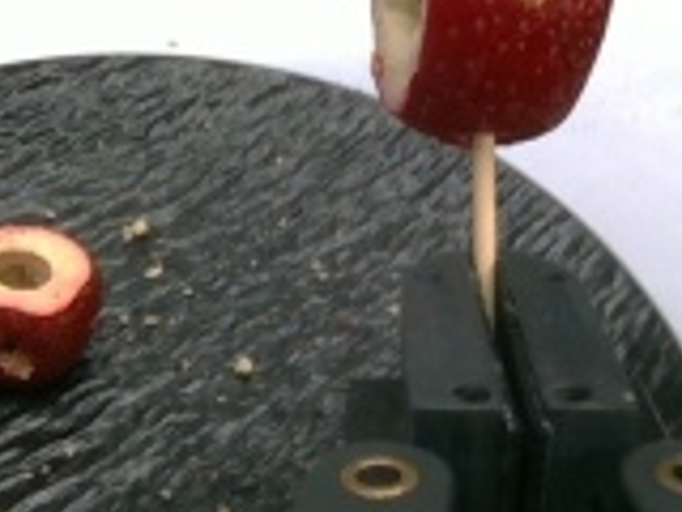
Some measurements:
(1) How far off is the point at (453, 364) from whoever took this picture in cm? A rough figure will do.
Solution: Looks like 8 cm.
(2) What's the extra depth of the point at (262, 147) beyond the point at (679, 458) in cm? A rough figure will do.
Solution: Approximately 17 cm.
(3) Find the distance between the point at (253, 14) and the point at (262, 147). Measure in cm. A rough figure will do.
Solution: Somewhere around 9 cm.
(4) Is the point at (274, 270) more remote from the camera than the point at (253, 14)? (yes/no)
Solution: No.
(5) Which of these is closer to the viewer: the point at (181, 121) or the point at (53, 390)?
Solution: The point at (53, 390) is closest.
(6) Let me check the distance from the point at (679, 458) to the point at (453, 364). Measure in cm. A rough figure will do.
Solution: Straight line: 2 cm.
